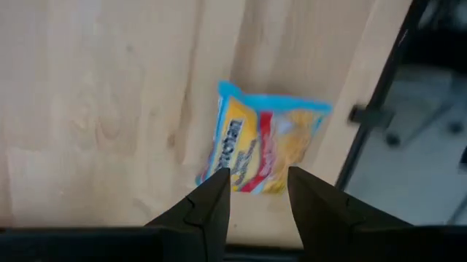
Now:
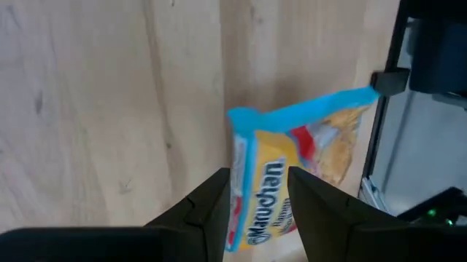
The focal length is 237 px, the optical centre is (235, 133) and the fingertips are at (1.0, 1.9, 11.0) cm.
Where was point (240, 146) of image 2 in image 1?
[219, 102]
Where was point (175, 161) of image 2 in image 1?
[186, 109]
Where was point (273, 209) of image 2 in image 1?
[232, 157]
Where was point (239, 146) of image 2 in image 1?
[219, 102]
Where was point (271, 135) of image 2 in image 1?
[242, 101]
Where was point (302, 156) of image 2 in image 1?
[260, 127]
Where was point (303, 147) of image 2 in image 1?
[262, 122]
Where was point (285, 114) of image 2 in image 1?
[259, 96]
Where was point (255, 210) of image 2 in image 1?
[220, 153]
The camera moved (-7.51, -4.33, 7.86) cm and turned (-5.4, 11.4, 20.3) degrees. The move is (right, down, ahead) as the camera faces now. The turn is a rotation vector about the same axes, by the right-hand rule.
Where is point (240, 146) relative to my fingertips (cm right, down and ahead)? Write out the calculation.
In image 1: (219, 102)
Lens distortion: small
Without the rotation = (219, 102) rotated by (5.4, -11.4, -20.3) degrees = (156, 94)
Parallax in x = 156 − 240 = -84 px
Pixels from centre = 156 − 235 = -79 px
Depth = (focal length × move right − pixels from centre × move ahead) ÷ parallax = (237 × (-7.51) − (-79) × 7.86) ÷ (-84) = (-1779.87 − (-620.94)) ÷ (-84) = -1158.93 ÷ (-84) = 13.8 cm
Right of the camera = (x − centre x) × depth ÷ focal length = (240 − 235) × 13.8 ÷ 237 = 0.3 cm
Down from the camera = (y − centre y) × depth ÷ focal length = (146 − 133) × 13.8 ÷ 237 = 0.8 cm
From the fingertips = (right, down, depth) − fingertips = (0.3, 0.8, 13.8) − (1.0, 1.9, 11.0) = (-0.7, -1.1, 2.8) cm
Would the fingertips close on that exact spot? no
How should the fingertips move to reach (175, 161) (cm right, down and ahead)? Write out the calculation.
In image 1: (186, 109)
Lens distortion: small
Without the rotation = (186, 109) rotated by (5.4, -11.4, -20.3) degrees = (124, 113)
Parallax in x = 124 − 175 = -51 px
Pixels from centre = 124 − 235 = -111 px
Depth = (focal length × move right − pixels from centre × move ahead) ÷ parallax = (237 × (-7.51) − (-111) × 7.86) ÷ (-51) = (-1779.87 − (-872.46)) ÷ (-51) = -907.41 ÷ (-51) = 17.8 cm
Right of the camera = (x − centre x) × depth ÷ focal length = (175 − 235) × 17.8 ÷ 237 = -4.5 cm
Down from the camera = (y − centre y) × depth ÷ focal length = (161 − 133) × 17.8 ÷ 237 = 2.1 cm
From the fingertips = (right, down, depth) − fingertips = (-4.5, 2.1, 17.8) − (1.0, 1.9, 11.0) = (-5.5, 0.2, 6.8) cm
Would the fingertips close on that exact spot? no
